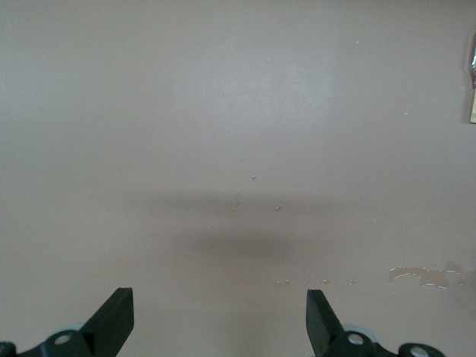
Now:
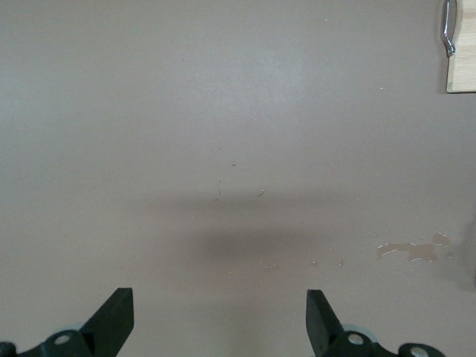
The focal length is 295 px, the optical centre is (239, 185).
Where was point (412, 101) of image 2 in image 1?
[435, 129]
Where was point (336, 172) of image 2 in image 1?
[354, 192]
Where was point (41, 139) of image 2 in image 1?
[62, 137]
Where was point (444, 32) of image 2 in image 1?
[472, 63]
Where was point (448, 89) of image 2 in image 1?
[472, 120]
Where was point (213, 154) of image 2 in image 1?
[234, 165]
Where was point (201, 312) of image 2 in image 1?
[209, 323]
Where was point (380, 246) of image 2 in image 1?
[392, 269]
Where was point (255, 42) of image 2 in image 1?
[285, 59]
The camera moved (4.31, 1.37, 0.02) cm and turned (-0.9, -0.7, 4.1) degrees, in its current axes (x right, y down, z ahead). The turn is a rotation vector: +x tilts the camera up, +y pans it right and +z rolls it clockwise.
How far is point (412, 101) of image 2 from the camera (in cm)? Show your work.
Same point in image 1: (435, 129)
Lens distortion: small
Corrected for the turn = (435, 129) rotated by (0.9, 0.7, -4.1) degrees = (436, 110)
Parallax in x = 436 − 412 = 24 px
Pixels from centre = 436 − 239 = 197 px
Depth = (focal length × move right − pixels from centre × move ahead) / parallax = (295 × 4.31 − 197 × 0.02) / 24 = (1271.45 − 3.94) / 24 = 1267.51 / 24 = 52.8 cm
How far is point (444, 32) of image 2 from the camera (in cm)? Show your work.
Same point in image 1: (472, 63)
Lens distortion: small
Corrected for the turn = (472, 63) rotated by (0.9, 0.7, -4.1) degrees = (470, 40)
Parallax in x = 470 − 444 = 26 px
Pixels from centre = 470 − 239 = 231 px
Depth = (focal length × move right − pixels from centre × move ahead) / parallax = (295 × 4.31 − 231 × 0.02) / 26 = (1271.45 − 4.62) / 26 = 1266.83 / 26 = 48.7 cm
